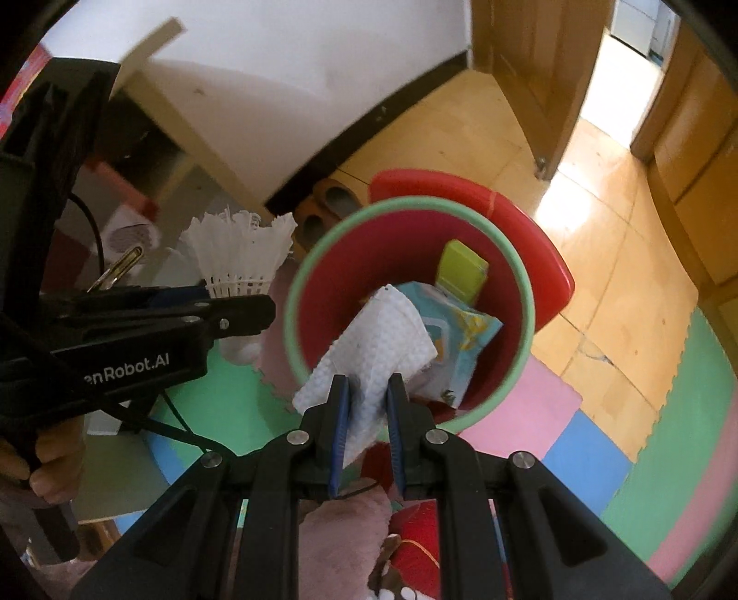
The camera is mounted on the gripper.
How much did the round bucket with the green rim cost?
The photo can't show what the bucket cost, so I can't tell.
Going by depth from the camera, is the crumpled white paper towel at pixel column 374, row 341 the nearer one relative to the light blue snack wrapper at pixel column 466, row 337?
Yes
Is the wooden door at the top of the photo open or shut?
Open
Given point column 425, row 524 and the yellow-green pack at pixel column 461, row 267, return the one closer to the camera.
Between the yellow-green pack at pixel column 461, row 267 and point column 425, row 524, the nearer to the camera turns out to be the yellow-green pack at pixel column 461, row 267.
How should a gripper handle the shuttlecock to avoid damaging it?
Hold it gently by its firm rounded base rather than squeezing the delicate skirt.
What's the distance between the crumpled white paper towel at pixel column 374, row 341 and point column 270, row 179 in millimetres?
As the crow flies, the crumpled white paper towel at pixel column 374, row 341 to point column 270, row 179 is 834 millimeters.
